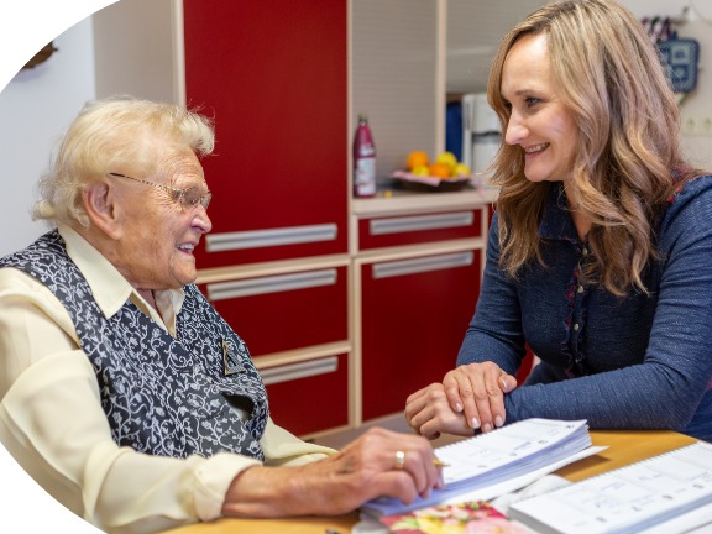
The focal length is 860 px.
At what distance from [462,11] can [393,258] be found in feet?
3.55

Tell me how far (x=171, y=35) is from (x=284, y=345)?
105cm

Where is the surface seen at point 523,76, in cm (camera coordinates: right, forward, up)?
(27, 138, 31)

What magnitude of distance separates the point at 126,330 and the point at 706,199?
882 millimetres

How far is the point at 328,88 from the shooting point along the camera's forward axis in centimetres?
285

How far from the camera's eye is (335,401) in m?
3.04

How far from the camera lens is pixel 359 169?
3052 millimetres

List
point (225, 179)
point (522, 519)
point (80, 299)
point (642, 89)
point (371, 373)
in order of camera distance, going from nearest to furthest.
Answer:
point (522, 519)
point (80, 299)
point (642, 89)
point (225, 179)
point (371, 373)

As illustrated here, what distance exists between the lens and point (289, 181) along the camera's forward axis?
2.80m

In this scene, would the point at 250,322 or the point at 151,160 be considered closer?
the point at 151,160

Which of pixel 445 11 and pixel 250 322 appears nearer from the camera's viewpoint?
pixel 250 322

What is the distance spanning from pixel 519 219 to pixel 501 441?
21.7 inches

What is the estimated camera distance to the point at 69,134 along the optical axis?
1.30 meters

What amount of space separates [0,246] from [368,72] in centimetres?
142

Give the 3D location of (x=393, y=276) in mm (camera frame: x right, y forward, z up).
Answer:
(137, 3122, -34)

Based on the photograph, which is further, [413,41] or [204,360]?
[413,41]

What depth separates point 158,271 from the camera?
133 cm

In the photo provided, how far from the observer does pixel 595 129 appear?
1361 millimetres

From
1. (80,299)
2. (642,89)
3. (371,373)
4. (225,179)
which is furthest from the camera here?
(371,373)

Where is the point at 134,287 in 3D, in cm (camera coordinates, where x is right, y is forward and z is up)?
(-35, 135, -3)

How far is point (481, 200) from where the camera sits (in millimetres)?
3310

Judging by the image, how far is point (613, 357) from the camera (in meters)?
1.43

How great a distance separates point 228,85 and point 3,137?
71cm
